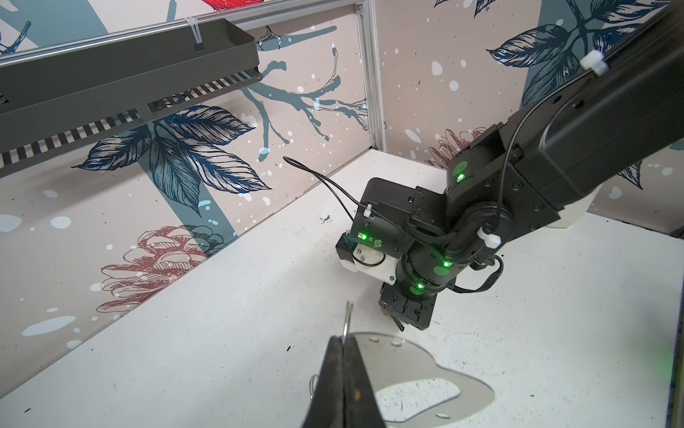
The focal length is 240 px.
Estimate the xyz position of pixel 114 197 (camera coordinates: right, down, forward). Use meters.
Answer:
(-0.449, -0.021, 0.477)

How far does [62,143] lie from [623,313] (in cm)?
79.7

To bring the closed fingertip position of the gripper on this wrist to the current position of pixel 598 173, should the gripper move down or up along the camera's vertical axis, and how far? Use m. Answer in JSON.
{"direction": "up", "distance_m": 0.071}

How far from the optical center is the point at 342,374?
7.3 cm

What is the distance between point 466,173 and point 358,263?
0.587ft

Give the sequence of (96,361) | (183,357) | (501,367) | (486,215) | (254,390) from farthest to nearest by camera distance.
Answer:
1. (96,361)
2. (183,357)
3. (254,390)
4. (501,367)
5. (486,215)

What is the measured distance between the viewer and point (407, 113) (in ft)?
2.485

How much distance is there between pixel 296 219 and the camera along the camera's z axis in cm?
64.6

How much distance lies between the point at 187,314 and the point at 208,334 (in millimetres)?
78

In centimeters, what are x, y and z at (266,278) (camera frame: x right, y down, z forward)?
(-15.8, 13.8, 51.3)

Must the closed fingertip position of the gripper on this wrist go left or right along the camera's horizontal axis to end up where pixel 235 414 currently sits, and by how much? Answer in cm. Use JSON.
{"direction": "left", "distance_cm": 14.8}

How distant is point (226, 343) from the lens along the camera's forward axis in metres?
0.422

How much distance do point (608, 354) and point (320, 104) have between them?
29.13 inches

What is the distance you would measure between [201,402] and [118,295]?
340mm

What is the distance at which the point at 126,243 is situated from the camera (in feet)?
1.678

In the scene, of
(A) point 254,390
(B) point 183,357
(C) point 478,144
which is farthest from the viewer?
(B) point 183,357

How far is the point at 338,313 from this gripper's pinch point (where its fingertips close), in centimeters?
35.0

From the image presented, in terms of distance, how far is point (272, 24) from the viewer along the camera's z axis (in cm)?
55.8

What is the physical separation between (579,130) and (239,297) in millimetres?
533

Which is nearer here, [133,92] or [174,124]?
[133,92]

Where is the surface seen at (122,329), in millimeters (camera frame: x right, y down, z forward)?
(-442, 228, 485)

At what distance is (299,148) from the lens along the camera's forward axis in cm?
72.1

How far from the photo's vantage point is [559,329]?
34.0 centimetres

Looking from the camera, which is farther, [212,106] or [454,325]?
[212,106]

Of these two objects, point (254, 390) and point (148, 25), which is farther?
point (148, 25)

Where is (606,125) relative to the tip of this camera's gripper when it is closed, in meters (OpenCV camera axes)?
(0.151, -0.095, 0.041)

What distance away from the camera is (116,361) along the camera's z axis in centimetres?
43.4
